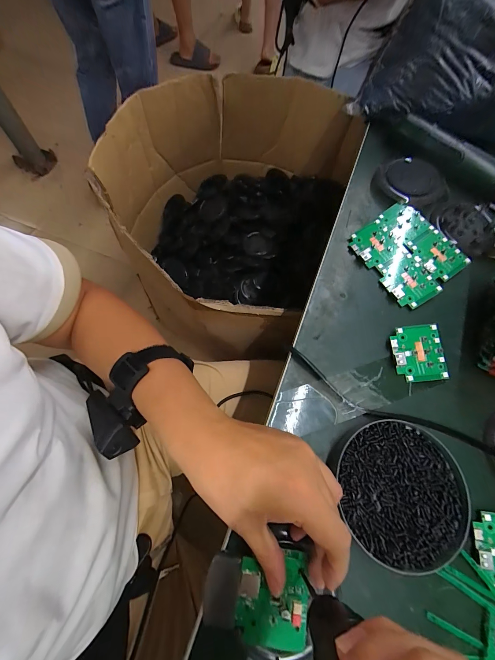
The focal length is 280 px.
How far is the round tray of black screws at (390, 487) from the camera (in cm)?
24.8
